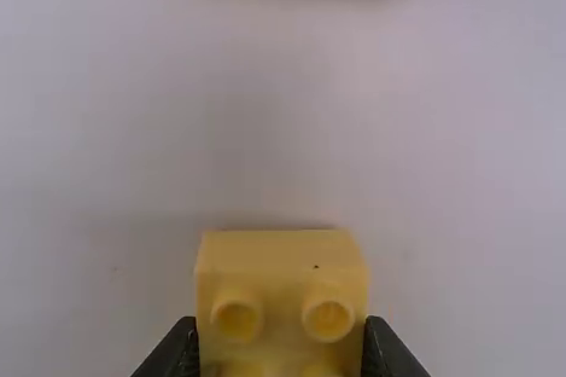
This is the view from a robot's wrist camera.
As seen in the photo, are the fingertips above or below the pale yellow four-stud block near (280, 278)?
below
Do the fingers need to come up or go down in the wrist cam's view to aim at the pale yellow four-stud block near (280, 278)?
up
